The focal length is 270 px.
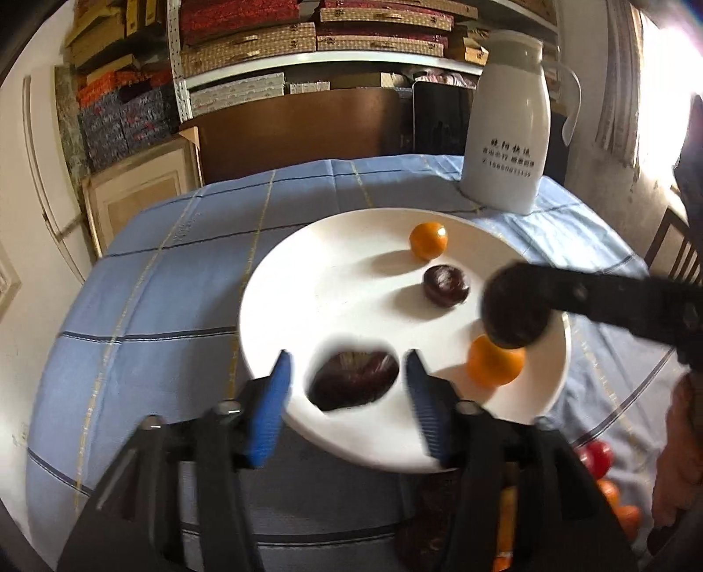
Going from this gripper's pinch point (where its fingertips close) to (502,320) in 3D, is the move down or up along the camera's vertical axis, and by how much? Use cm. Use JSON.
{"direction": "up", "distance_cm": 2.0}

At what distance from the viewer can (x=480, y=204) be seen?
0.369 m

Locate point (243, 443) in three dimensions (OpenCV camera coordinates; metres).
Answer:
(-0.030, 0.044, 0.065)

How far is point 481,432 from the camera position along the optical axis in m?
0.062

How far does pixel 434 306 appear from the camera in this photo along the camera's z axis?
218mm

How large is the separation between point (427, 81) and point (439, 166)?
65.7cm

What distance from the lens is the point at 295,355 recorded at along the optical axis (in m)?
0.183

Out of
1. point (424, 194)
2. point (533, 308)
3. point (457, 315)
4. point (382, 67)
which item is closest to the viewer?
point (533, 308)

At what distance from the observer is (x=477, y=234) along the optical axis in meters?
0.255

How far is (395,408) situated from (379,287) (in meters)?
0.112

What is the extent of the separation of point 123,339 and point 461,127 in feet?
4.133

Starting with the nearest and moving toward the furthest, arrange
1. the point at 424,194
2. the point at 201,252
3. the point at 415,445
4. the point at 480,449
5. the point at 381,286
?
the point at 480,449 → the point at 415,445 → the point at 381,286 → the point at 201,252 → the point at 424,194

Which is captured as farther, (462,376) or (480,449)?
(462,376)

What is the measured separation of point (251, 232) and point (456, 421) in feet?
1.075

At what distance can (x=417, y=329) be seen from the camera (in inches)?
7.95

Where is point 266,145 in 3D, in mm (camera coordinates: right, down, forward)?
(-314, -560, 912)

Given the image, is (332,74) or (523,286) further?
(332,74)

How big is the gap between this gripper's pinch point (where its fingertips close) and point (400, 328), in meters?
0.083

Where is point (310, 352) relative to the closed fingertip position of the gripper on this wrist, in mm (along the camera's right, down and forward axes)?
(-26, 10, 57)

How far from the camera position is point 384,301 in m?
0.224

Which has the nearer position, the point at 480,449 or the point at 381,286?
the point at 480,449

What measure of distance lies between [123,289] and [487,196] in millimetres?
529

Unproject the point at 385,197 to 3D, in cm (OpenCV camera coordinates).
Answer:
(5.8, -13.9, 39.0)

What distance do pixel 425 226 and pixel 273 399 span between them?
8.26 inches

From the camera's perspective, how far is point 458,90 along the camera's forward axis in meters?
0.821

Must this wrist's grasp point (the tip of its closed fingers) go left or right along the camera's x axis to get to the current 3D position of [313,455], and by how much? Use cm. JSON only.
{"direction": "left", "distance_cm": 2.1}

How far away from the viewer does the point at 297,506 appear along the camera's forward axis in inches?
4.64
